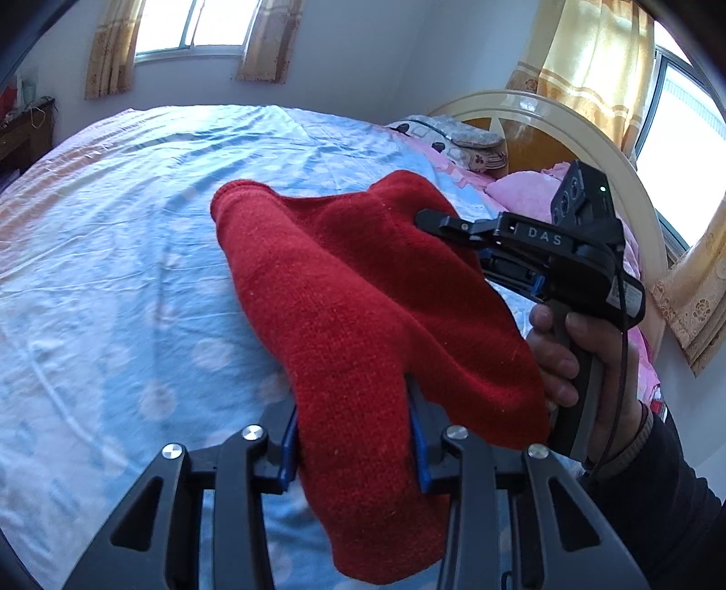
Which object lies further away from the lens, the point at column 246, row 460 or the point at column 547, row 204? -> the point at column 547, row 204
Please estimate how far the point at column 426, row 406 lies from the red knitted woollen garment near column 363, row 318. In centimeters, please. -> 3.9cm
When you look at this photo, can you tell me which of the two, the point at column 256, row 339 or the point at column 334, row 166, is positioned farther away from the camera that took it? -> the point at column 334, row 166
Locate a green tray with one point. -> not in frame
